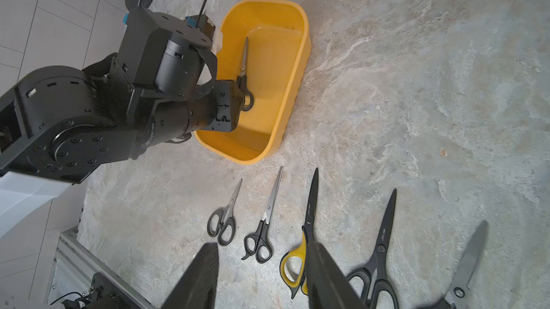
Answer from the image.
[INFO] the blade at column 274, row 190 distance along gripper axis: 0.242 metres
[INFO] the blade at column 274, row 190 horizontal side vs hand: Right
[INFO] TCP to the slim black-handled steel scissors at column 376, row 263 along tool axis: 0.135 metres
[INFO] tool-frame up/down offset to the slim black-handled steel scissors at column 376, row 263: Down by 0.210 metres
[INFO] the slim black-handled steel scissors at column 376, row 263 left-right relation to gripper: Right
